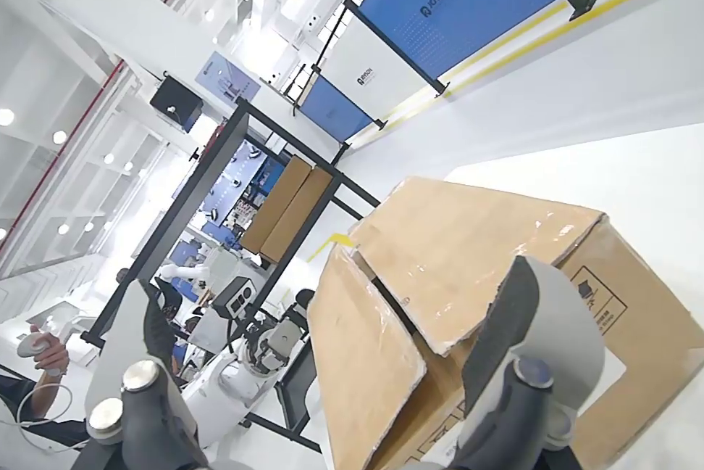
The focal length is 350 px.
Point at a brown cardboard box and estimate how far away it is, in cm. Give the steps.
Location: (296, 172)
Edges: (247, 250), (303, 161)
Apparent span = √((303 − 247)² + (250 − 161)²) = 105 px
Real span ≈ 28.8 cm
Depth = focal length × real span / apparent span = 350 × 28.8 / 105 = 96.0 cm
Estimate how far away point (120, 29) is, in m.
3.352
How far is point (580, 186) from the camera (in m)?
0.435
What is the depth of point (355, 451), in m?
0.249
